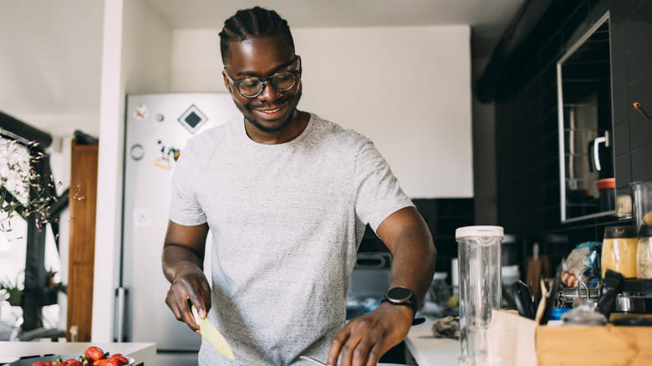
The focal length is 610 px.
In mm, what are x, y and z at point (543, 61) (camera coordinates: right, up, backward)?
(1239, 692, -3473)

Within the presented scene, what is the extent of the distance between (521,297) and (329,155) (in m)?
0.49

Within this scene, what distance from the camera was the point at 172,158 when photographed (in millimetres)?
3033

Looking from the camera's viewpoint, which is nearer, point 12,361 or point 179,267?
point 179,267

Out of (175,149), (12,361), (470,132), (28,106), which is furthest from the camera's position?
(28,106)

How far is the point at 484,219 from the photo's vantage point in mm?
4516

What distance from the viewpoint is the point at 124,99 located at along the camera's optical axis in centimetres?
311

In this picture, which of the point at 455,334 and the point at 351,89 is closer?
the point at 455,334

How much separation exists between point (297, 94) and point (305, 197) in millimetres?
200

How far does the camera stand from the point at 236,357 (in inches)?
45.8

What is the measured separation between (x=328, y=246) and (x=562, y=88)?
7.86ft

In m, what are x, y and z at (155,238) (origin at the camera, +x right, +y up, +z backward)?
(-0.83, -0.27, -2.99)

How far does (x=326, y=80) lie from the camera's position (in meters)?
3.82

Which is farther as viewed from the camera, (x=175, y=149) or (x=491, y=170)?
(x=491, y=170)

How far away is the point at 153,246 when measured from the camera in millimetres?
2990

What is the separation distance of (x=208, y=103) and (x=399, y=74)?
130cm

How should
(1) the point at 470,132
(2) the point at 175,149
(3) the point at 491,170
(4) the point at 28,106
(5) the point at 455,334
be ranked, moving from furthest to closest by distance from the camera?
(4) the point at 28,106, (3) the point at 491,170, (1) the point at 470,132, (2) the point at 175,149, (5) the point at 455,334

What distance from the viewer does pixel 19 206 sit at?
1540mm

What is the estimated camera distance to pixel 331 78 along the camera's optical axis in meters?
3.82

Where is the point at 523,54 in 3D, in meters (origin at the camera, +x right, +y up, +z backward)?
(1.16, 0.75, -3.57)

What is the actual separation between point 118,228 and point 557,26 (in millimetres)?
2475

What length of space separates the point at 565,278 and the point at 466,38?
194 cm

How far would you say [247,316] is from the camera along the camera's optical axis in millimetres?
1189
